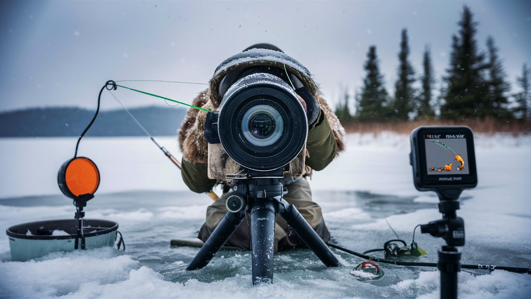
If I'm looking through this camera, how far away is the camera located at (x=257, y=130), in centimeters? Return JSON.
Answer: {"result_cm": 99.6}
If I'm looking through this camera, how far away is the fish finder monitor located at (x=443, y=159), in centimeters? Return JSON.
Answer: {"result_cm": 80.2}
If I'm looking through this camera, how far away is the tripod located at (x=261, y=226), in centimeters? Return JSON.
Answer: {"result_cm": 101.3}
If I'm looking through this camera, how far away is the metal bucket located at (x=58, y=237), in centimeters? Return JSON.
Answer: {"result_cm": 126.3}
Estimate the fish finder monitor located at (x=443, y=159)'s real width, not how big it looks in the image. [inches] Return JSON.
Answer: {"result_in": 5.3}
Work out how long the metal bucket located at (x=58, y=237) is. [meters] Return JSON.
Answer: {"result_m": 0.314}
